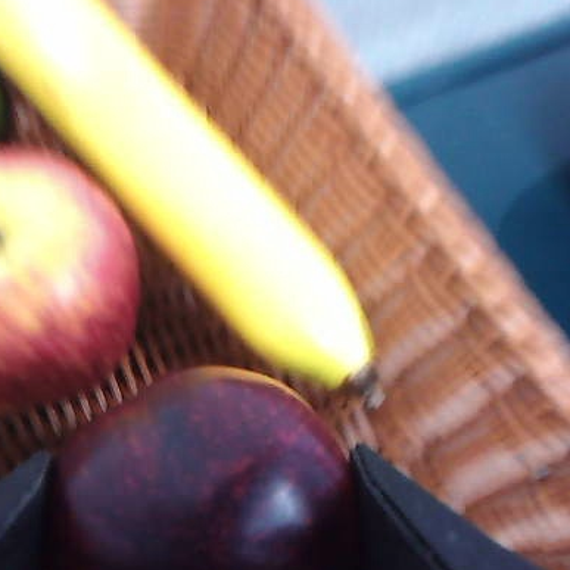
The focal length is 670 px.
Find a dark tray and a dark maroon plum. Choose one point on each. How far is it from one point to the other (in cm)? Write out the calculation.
Dark tray: at (516, 118), depth ≈ 27.1 cm
Dark maroon plum: at (202, 508), depth ≈ 9.4 cm
Difference in the image plane ≈ 16.3 cm
Depth difference = 27.1 - 9.4 = 17.7 cm
Straight-line distance = sqrt(difference in the image plane^2 + depth difference^2) = sqrt(16.3^2 + 17.7^2) = 24.1 cm
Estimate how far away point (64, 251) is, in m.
0.168
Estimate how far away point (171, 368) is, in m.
0.225
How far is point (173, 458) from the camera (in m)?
0.099
